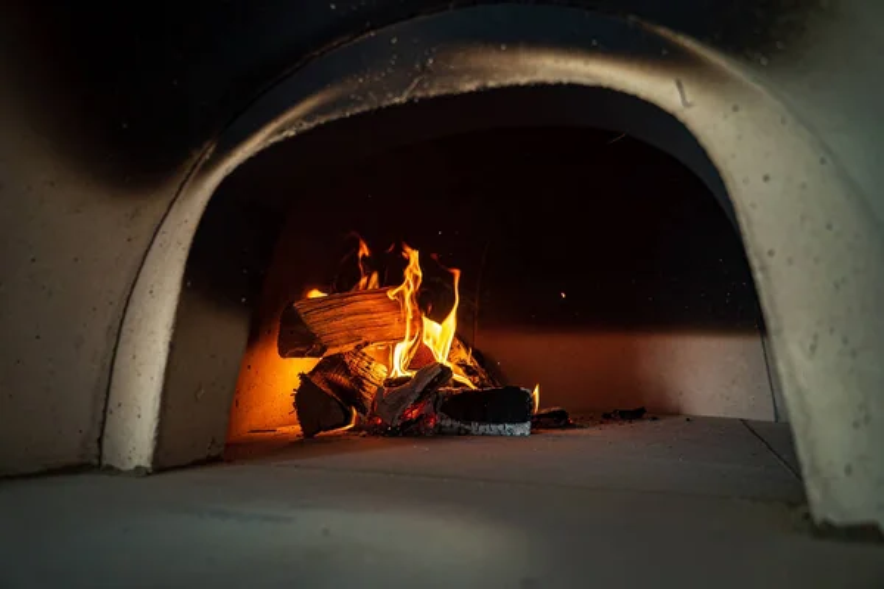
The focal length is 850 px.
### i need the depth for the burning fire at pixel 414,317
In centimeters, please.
roughly 127.4cm

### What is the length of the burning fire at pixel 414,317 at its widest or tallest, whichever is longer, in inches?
roughly 14.1in

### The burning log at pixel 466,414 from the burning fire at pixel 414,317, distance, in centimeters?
roughly 20.8cm

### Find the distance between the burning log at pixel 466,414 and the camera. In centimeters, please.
roughly 112.3cm

